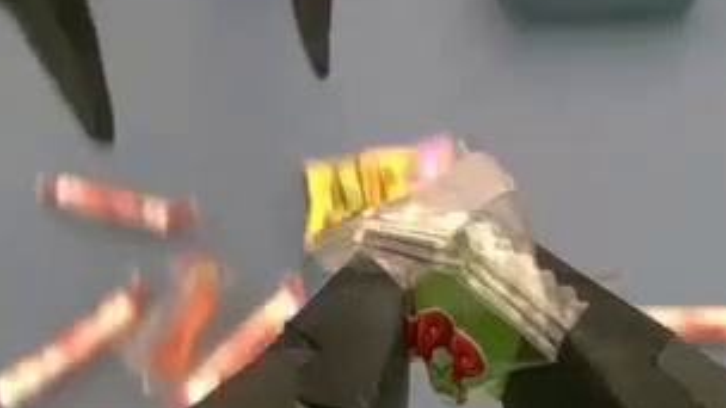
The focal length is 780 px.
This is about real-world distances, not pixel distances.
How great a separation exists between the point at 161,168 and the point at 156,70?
0.293 feet

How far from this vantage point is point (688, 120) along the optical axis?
1.457 feet

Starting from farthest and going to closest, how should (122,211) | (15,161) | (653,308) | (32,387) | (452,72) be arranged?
1. (452,72)
2. (15,161)
3. (122,211)
4. (653,308)
5. (32,387)

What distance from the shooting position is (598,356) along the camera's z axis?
0.234 feet

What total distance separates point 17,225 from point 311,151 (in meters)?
0.153

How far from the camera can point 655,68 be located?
0.479 meters

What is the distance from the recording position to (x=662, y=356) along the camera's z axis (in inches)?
2.81

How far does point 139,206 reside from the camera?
38.9 cm

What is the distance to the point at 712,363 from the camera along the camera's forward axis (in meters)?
0.070

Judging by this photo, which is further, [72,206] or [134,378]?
[72,206]

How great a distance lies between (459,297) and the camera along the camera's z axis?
0.088 meters

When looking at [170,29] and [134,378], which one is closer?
[134,378]

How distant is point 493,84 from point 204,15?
0.202m

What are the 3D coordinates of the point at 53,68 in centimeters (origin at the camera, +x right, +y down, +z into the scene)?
(-9.0, -4.0, 22.4)

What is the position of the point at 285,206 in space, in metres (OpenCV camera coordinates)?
(-0.039, 0.000, 0.398)

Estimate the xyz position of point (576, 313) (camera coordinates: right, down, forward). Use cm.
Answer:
(2.2, 1.1, 8.1)

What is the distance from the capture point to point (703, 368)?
6.9 centimetres

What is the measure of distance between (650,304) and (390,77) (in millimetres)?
204

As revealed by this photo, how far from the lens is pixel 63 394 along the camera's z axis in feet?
1.073

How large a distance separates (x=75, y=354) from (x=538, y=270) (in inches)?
11.17

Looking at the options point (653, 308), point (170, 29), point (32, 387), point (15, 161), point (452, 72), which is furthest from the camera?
point (170, 29)

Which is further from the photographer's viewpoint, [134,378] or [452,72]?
[452,72]
